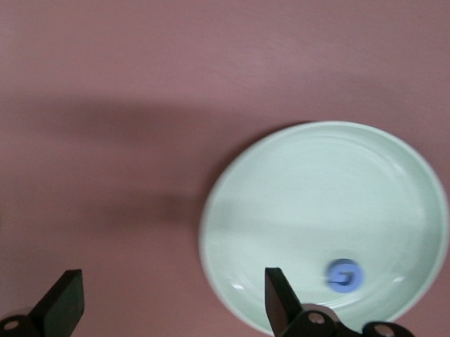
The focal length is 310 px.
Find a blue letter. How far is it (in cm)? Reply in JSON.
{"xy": [344, 276], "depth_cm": 27.5}
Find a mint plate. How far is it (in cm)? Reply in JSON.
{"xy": [321, 174], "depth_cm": 26.4}
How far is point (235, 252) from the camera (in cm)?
28.0
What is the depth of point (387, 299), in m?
0.271
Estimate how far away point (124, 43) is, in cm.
25.0
